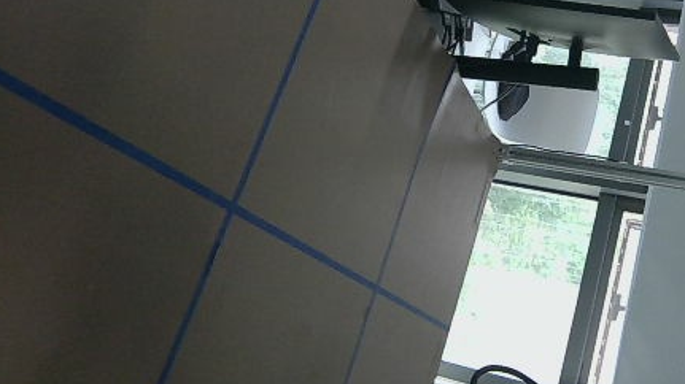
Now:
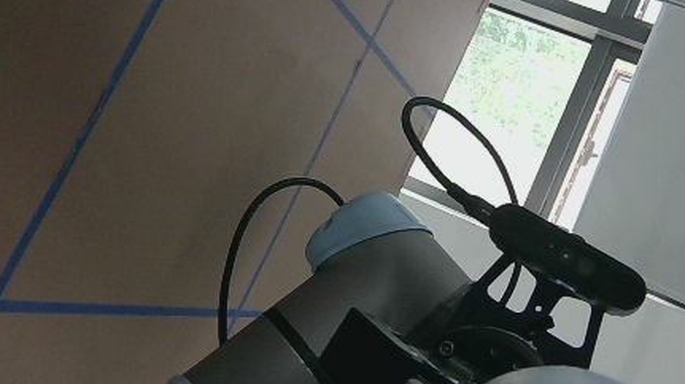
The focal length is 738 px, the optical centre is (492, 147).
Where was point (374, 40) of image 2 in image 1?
[379, 285]
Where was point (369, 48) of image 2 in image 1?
[376, 293]
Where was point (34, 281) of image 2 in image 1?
out of view
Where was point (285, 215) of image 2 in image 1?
out of view
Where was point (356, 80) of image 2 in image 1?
[369, 324]
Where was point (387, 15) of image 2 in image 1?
[388, 259]
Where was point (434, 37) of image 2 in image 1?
[437, 258]
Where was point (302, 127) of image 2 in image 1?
out of view
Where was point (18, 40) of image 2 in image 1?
out of view
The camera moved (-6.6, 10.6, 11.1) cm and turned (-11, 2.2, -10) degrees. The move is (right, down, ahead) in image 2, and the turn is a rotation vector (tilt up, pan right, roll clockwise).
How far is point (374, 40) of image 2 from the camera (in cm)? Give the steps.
Same point in image 1: (379, 285)
Lens distortion: small
With the camera's turn undone = (379, 285) rotated by (11, -2.2, 10) degrees = (342, 119)
Parallax in y = 119 - 40 = 79 px
Pixels from centre = 119 - 147 = -28 px
Depth = (focal length * move down - pixels from centre * move ahead) / parallax = (738 * 10.6 - (-28) * 11.1) / 79 = (7822.8 - (-310.8)) / 79 = 8133.6 / 79 = 103.0 cm
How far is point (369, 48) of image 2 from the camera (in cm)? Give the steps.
Same point in image 1: (376, 293)
Lens distortion: small
With the camera's turn undone = (376, 293) rotated by (11, -2.2, 10) degrees = (338, 126)
Parallax in y = 126 - 48 = 78 px
Pixels from centre = 126 - 147 = -21 px
Depth = (focal length * move down - pixels from centre * move ahead) / parallax = (738 * 10.6 - (-21) * 11.1) / 78 = (7822.8 - (-233.1)) / 78 = 8055.9 / 78 = 103.3 cm
